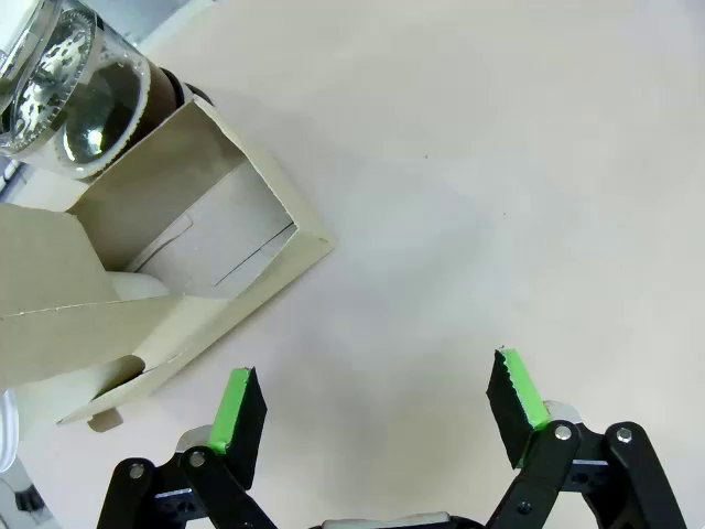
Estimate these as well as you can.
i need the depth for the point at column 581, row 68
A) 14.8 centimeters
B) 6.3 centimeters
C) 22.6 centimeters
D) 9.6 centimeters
C
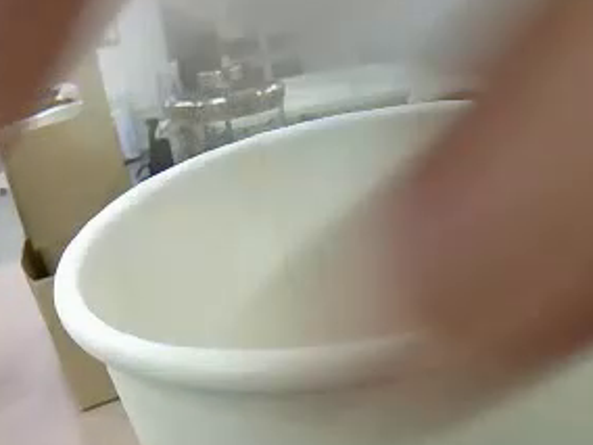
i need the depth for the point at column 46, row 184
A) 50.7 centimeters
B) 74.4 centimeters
A
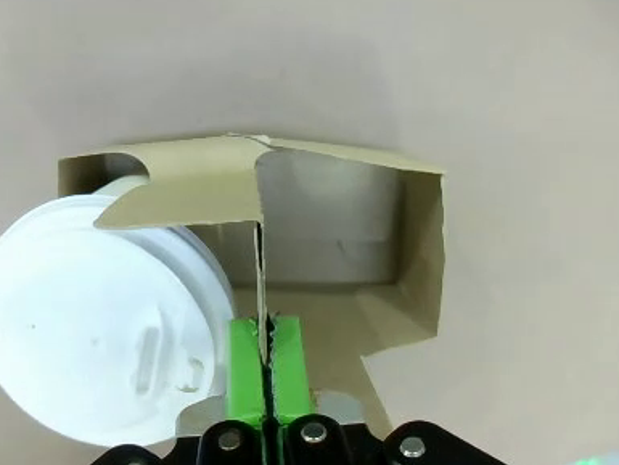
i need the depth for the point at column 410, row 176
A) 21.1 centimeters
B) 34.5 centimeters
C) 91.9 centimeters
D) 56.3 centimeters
B
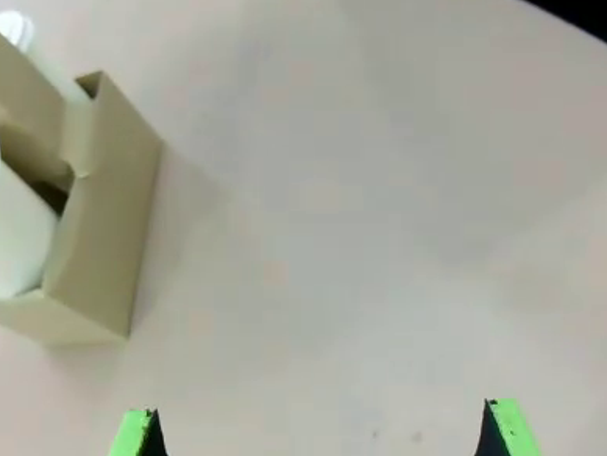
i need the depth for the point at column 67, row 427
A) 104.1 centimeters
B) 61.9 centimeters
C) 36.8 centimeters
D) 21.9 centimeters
C
